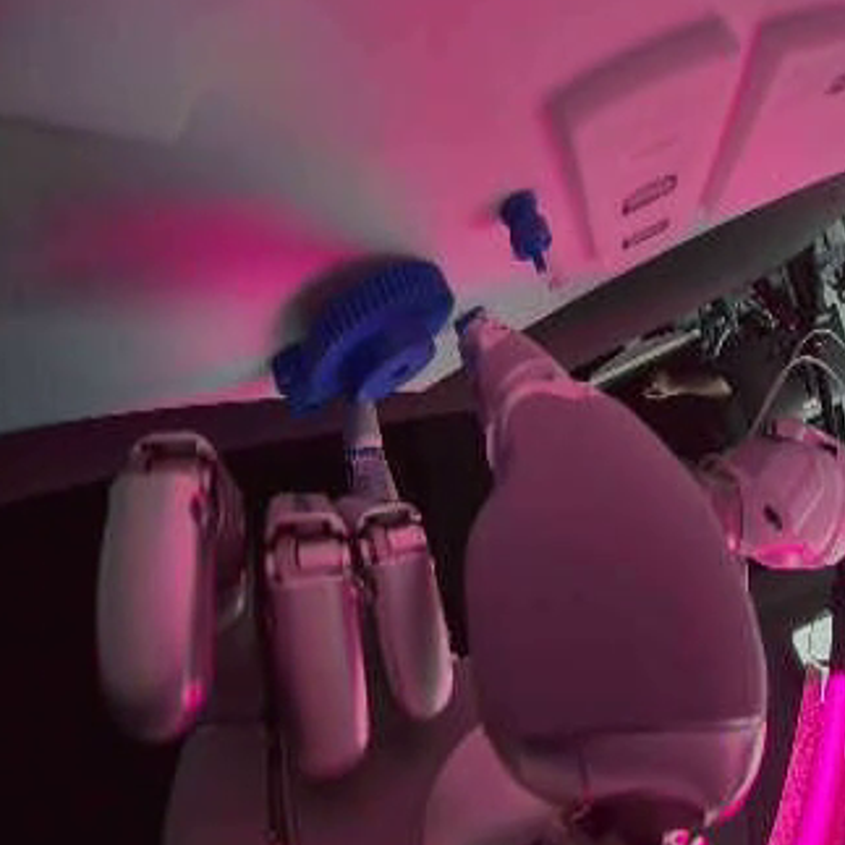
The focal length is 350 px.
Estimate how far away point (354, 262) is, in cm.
10.5
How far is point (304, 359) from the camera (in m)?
0.127
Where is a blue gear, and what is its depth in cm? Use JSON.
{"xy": [375, 336], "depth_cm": 12.1}
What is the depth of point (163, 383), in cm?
10.6
